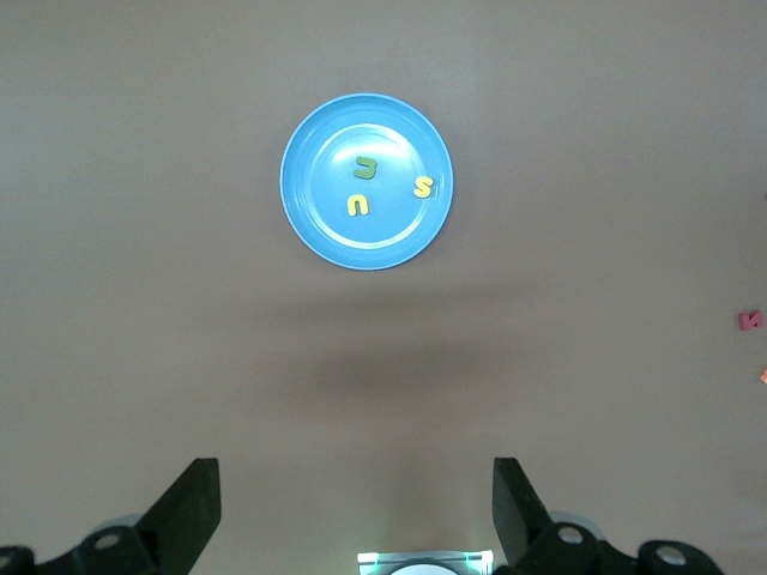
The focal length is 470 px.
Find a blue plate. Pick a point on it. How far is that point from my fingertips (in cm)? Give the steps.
Where the fingertips would meet: at (358, 468), depth ~ 16.4 cm
Blue plate: at (366, 179), depth ~ 54.5 cm
Ahead = object depth - fingertip depth = 54.5 - 16.4 = 38.1 cm
Right of the fingertips ~ -1.4 cm
Down from the fingertips ~ -19.5 cm
Distance = sqrt(ahead**2 + right**2 + down**2) = sqrt(38.1**2 + (-1.4)**2 + (-19.5)**2) = 42.8 cm
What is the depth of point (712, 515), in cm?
64.8
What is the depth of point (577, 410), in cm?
61.3
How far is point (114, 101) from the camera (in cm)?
53.4
